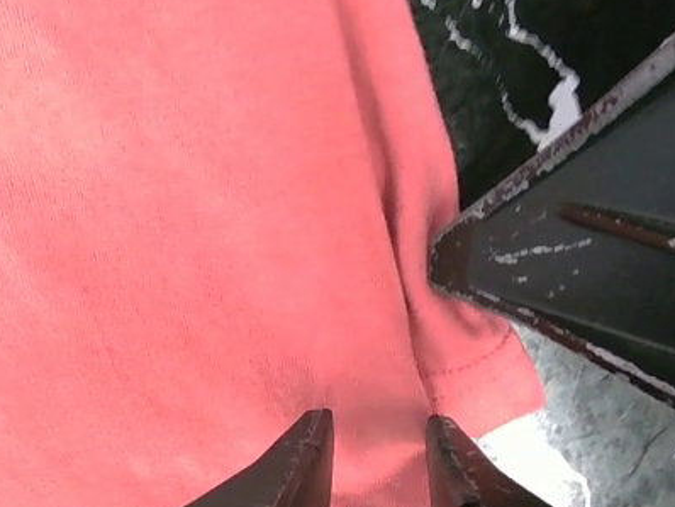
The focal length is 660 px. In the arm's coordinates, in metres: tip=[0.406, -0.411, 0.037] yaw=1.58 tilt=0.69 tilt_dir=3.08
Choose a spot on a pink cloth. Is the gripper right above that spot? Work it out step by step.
Pink cloth: pixel (150, 189)
Going straight down, the gripper lands at: (377, 421)
Gap right in the picture ≈ -0.051 m
Gap up in the picture ≈ 0.053 m
Picture right, in the arm's axes = (cos(yaw), sin(yaw)) = (cos(1.58), sin(1.58)) = (-0.009, 1.000)
Picture up, in the arm's axes = (-sin(yaw), cos(yaw)) = (-1.000, -0.009)
Move = gap right × picture right + gap up × picture up = -0.051 × (-0.009, 1.000) + 0.053 × (-1.000, -0.009) = (-0.053, -0.051) m
Target = tip + move = (0.406, -0.411) + (-0.053, -0.051) = (0.353, -0.462) m
Length of the move = √((-0.053)² + (-0.051)²) = 0.074 m
Lined up (within 0.02 m)? 0.074 ≥ 0.02, so no
